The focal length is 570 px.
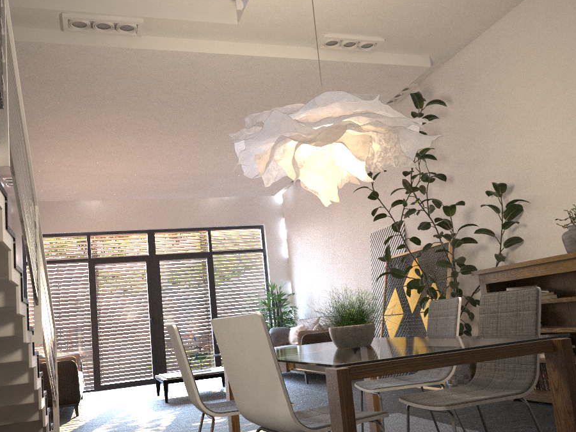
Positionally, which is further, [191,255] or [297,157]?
[191,255]

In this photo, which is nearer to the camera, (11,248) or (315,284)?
(11,248)

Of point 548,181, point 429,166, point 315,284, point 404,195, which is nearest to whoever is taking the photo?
point 548,181

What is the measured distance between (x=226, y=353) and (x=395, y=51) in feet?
14.8

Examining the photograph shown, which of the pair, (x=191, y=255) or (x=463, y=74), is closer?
(x=463, y=74)

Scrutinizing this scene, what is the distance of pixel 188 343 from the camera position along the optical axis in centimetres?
1085

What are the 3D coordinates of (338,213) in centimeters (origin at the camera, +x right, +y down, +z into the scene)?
(83, -4, 923)

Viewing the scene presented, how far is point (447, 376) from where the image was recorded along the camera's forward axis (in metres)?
3.16

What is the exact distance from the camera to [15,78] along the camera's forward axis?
3.35 metres

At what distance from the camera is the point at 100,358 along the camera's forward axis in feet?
33.8

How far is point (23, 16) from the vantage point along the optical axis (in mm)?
4704

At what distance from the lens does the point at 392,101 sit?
7325mm

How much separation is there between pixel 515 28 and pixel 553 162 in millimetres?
1355

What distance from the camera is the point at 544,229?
505 cm

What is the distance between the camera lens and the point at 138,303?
10.7m

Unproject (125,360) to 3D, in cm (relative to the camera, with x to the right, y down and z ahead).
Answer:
(-301, 268, 1043)

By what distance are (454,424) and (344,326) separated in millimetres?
708

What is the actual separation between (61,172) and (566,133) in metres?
6.84

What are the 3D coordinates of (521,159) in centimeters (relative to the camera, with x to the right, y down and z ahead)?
(218, -52, 531)

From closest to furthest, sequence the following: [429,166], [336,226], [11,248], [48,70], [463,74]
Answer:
[11,248] → [48,70] → [463,74] → [429,166] → [336,226]

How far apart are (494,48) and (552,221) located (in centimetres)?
183

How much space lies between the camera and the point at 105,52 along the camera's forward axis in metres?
5.16

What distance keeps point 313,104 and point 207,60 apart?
318 centimetres
